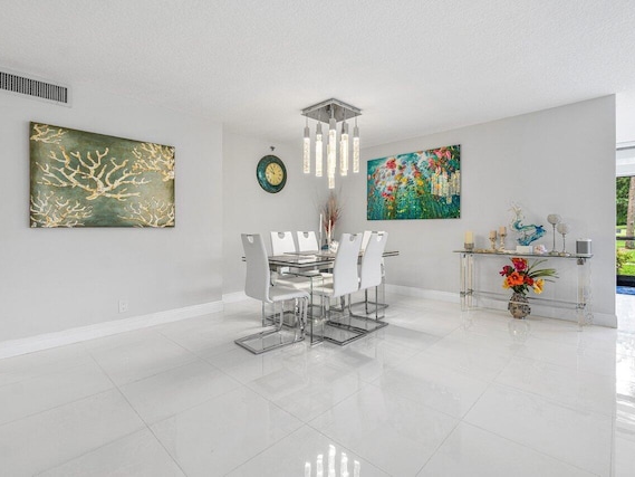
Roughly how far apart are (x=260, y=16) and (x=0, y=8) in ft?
5.34

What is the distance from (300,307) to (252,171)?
2.54m

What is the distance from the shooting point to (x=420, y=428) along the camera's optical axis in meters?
1.71

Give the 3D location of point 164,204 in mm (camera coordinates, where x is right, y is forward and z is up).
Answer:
(-1760, 3782, 385)

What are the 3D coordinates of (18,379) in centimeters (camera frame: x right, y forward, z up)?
(-216, 240, -102)

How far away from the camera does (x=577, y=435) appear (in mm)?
1629

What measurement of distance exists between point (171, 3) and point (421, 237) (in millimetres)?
4178

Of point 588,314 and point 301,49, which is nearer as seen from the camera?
point 301,49

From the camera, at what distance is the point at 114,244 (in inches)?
136

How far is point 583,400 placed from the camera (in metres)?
1.96

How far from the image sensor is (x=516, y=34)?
7.53 feet

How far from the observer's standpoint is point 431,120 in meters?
4.25

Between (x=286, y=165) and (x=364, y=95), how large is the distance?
2346 millimetres

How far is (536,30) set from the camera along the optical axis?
2256 mm

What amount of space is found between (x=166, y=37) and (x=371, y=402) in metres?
2.91

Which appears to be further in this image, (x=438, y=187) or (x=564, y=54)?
(x=438, y=187)

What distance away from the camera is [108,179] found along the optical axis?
337cm

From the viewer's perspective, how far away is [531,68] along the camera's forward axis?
2799 mm

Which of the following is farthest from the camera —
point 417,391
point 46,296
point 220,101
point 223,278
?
point 223,278

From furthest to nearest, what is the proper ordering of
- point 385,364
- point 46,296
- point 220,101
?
point 220,101 > point 46,296 > point 385,364

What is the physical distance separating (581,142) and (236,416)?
14.4 ft

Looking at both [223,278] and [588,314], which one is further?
[223,278]

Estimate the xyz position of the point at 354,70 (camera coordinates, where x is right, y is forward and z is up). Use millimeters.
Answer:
(333, 2873, 1491)
